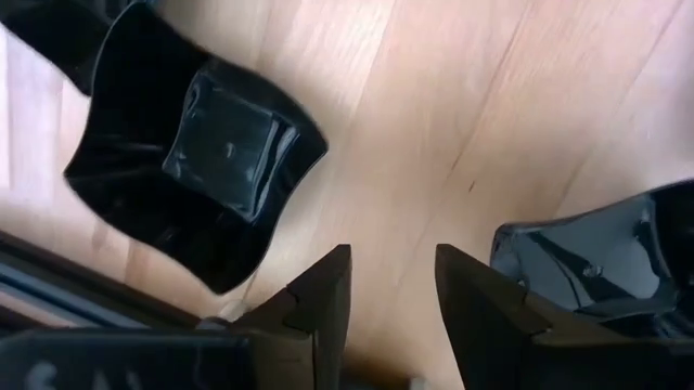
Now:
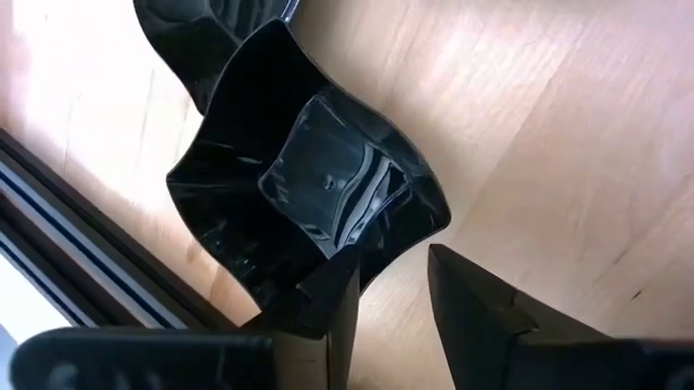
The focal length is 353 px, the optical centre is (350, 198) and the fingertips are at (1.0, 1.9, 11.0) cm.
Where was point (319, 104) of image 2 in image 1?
[206, 79]
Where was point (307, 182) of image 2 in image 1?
[209, 155]
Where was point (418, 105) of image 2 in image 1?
[287, 62]
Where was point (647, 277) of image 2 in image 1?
[476, 173]
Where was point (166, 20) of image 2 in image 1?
[24, 2]
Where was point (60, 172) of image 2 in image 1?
out of view
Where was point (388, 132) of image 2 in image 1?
[273, 93]
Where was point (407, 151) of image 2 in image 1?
[290, 105]
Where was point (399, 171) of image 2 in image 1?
[287, 125]
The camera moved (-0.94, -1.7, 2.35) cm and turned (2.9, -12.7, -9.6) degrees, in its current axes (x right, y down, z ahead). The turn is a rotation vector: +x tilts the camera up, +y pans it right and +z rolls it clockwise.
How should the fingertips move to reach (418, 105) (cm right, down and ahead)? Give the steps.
In image 1: (287, 62)
Lens distortion: small
Without the rotation = (287, 62) rotated by (-2.9, 12.7, 9.6) degrees = (387, 81)
Shift in x = 387 − 418 = -31 px
Pixels from centre = 387 − 350 = 37 px
Depth = (focal length × move right − pixels from centre × move ahead) / shift = (353 × (-0.94) − 37 × 2.35) / (-31) = (-331.82 − 86.95) / (-31) = -418.77 / (-31) = 13.5 cm
Right of the camera = (x − centre x) × depth / focal length = (418 − 350) × 13.5 / 353 = 2.6 cm
Down from the camera = (y − centre y) × depth / focal length = (105 − 198) × 13.5 / 353 = -3.6 cm
Offset = (right, down, depth) − fingertips = (2.6, -3.6, 13.5) − (1.0, 1.9, 11.0) = (1.6, -5.5, 2.5) cm
Is that point where the fingertips would close? no
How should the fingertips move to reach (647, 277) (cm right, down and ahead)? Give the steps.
In image 1: (476, 173)
Lens distortion: small
Without the rotation = (476, 173) rotated by (-2.9, 12.7, 9.6) degrees = (574, 220)
Shift in x = 574 − 647 = -73 px
Pixels from centre = 574 − 350 = 224 px
Depth = (focal length × move right − pixels from centre × move ahead) / shift = (353 × (-0.94) − 224 × 2.35) / (-73) = (-331.82 − 526.4) / (-73) = -858.22 / (-73) = 11.8 cm
Right of the camera ≈ 10.1 cm
Down from the camera ≈ 2.7 cm
Offset = (right, down, depth) − fingertips = (10.1, 2.7, 11.8) − (1.0, 1.9, 11.0) = (9.1, 0.8, 0.8) cm
Is that point where the fingertips would close? no
